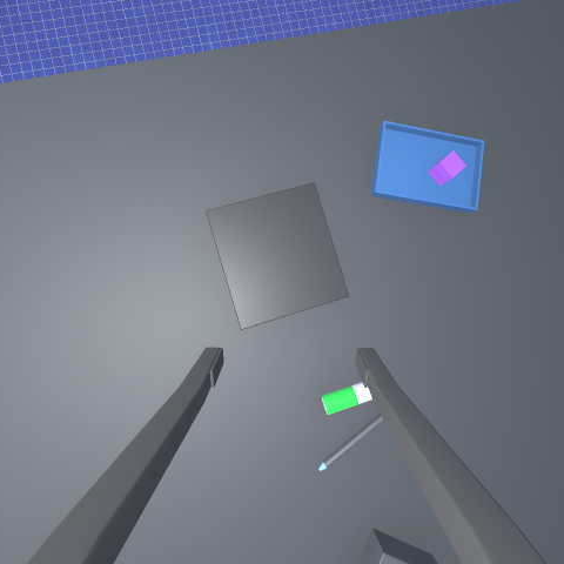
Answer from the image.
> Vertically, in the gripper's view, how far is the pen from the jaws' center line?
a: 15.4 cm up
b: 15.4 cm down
b
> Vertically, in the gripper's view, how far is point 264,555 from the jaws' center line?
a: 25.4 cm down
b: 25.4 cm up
a
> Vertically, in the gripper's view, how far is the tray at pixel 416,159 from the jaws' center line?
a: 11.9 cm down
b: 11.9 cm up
b
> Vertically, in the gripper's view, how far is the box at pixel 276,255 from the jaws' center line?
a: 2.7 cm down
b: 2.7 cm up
b
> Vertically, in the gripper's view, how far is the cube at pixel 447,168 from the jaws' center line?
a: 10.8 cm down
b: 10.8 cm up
b
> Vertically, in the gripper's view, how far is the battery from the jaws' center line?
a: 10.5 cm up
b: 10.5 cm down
b
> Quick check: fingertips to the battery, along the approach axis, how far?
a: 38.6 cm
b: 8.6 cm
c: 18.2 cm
b
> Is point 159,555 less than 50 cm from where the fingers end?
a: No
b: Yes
b
